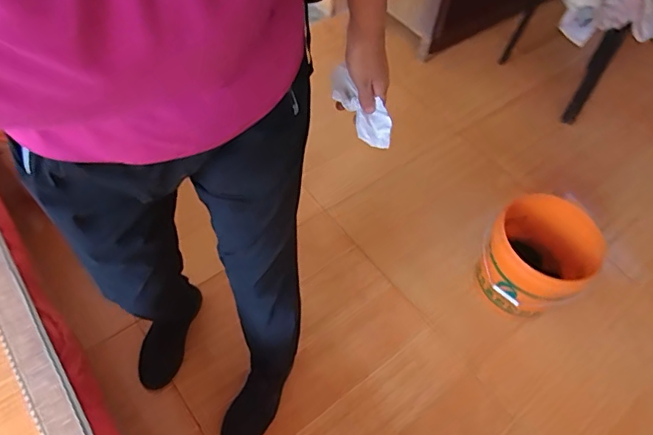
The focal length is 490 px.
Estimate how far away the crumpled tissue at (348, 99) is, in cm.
71.5
